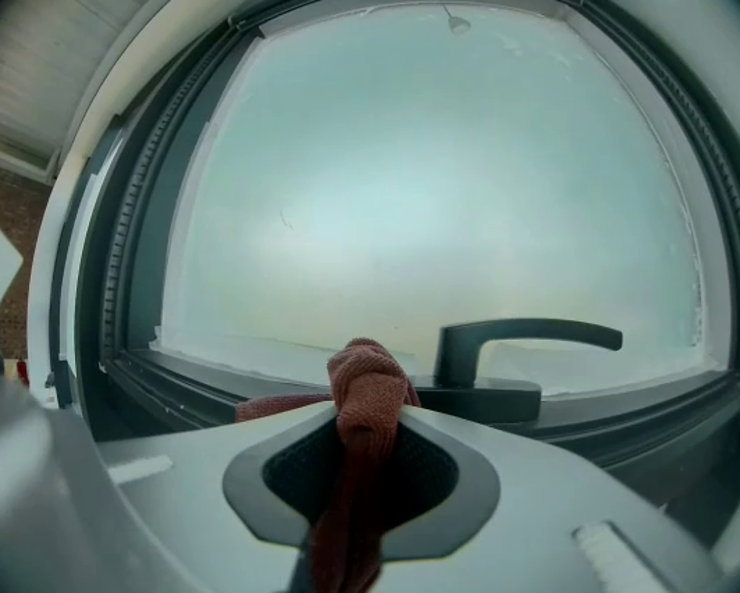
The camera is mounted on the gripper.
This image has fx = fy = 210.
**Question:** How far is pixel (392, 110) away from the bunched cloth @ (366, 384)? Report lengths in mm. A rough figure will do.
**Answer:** 263 mm

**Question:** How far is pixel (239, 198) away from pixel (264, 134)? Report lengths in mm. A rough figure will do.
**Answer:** 100 mm

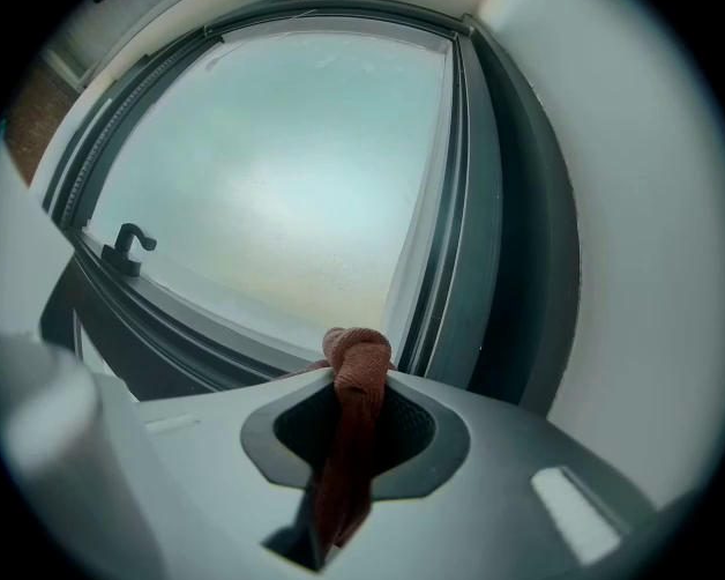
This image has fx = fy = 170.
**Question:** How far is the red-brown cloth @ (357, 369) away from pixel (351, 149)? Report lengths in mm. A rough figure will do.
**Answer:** 227 mm

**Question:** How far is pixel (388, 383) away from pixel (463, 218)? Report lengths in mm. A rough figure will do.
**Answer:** 101 mm

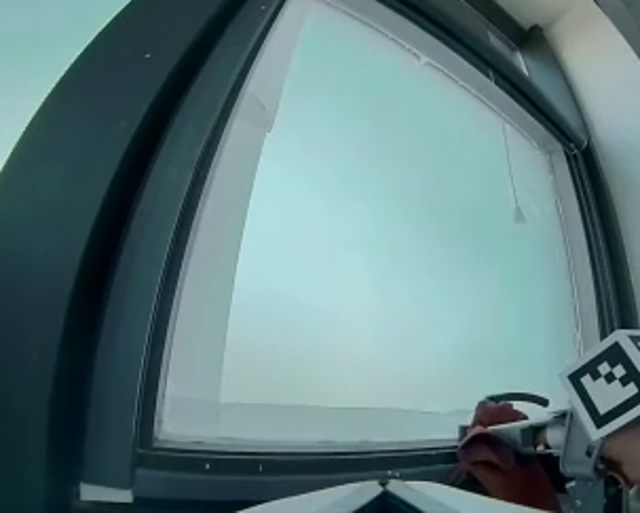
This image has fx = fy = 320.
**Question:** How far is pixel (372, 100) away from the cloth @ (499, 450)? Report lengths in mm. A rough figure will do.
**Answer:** 518 mm

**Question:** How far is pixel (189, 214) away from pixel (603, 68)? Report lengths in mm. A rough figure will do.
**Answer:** 1258 mm

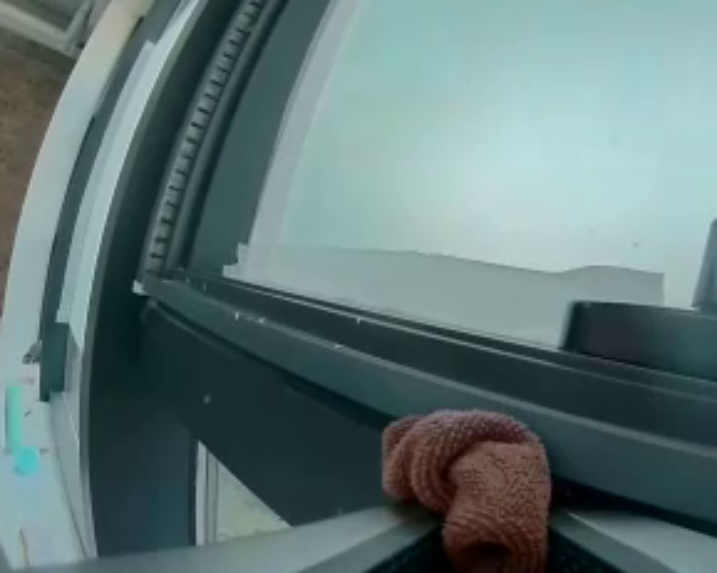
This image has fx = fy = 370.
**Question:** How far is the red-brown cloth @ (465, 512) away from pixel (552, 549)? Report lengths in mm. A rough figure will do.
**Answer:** 22 mm

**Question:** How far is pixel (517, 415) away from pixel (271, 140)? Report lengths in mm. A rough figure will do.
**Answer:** 363 mm

